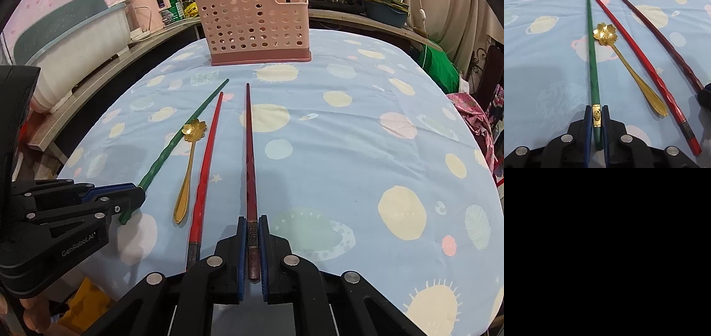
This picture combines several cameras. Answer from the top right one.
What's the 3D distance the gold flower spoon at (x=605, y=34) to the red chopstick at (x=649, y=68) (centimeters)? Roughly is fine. 6
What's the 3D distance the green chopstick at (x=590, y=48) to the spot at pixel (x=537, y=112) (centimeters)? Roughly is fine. 9
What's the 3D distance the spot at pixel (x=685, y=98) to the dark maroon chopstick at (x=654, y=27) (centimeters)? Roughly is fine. 10
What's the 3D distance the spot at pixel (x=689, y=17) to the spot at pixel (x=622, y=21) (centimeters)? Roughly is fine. 12
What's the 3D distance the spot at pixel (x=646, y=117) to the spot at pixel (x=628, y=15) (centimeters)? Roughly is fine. 13
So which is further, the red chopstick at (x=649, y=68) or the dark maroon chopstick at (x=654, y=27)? dark maroon chopstick
